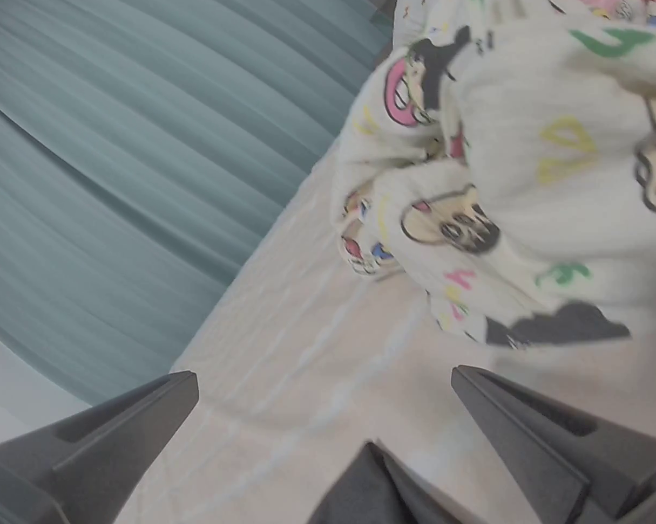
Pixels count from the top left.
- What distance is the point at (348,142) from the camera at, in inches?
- I'd say 7 inches.
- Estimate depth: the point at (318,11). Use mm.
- About 979 millimeters from the camera.
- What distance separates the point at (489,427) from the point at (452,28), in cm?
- Estimated: 15 centimeters.
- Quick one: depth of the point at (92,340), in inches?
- Somewhere near 57 inches.
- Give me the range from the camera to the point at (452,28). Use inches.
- It's roughly 3 inches from the lens.
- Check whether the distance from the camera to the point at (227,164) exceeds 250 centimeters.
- no
